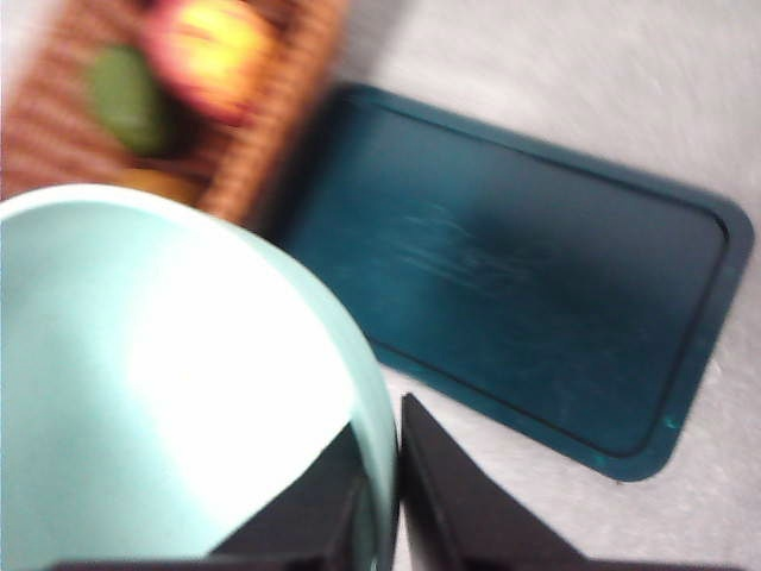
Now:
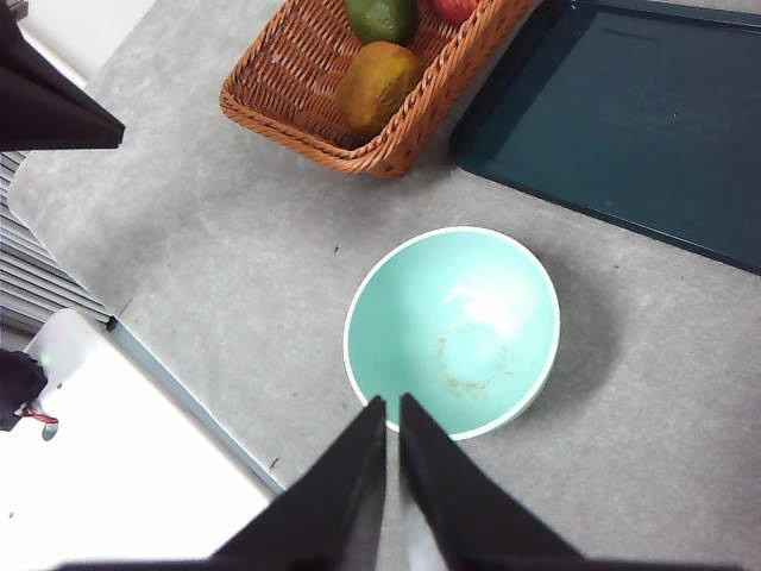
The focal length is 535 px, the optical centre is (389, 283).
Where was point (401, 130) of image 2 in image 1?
hidden
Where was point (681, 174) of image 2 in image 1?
[480, 334]
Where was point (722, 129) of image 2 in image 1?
[515, 282]
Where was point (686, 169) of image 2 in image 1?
[484, 329]
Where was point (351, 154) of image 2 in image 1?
hidden
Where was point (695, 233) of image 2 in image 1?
[493, 407]
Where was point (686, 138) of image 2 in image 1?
[483, 291]
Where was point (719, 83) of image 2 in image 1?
[513, 225]
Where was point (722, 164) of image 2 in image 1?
[516, 325]
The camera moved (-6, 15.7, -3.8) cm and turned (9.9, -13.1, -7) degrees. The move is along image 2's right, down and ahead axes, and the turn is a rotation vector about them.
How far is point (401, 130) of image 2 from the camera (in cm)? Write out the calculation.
In image 1: hidden, so can't triangulate
Depth: about 35.1 cm
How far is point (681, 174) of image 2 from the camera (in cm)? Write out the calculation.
In image 1: (480, 334)
Lens distortion: small
With the camera's turn undone = (480, 334) rotated by (-9.9, 13.1, 7) degrees = (605, 457)
Shift in y = 457 - 174 = 283 px
Pixels from centre = 457 - 283 = 174 px
Depth = (focal length * move down - pixels from centre * move ahead) / shift = (535 * 15.7 - 174 * (-3.8)) / 283 = (8399.5 - (-661.2)) / 283 = 9060.7 / 283 = 32.0 cm
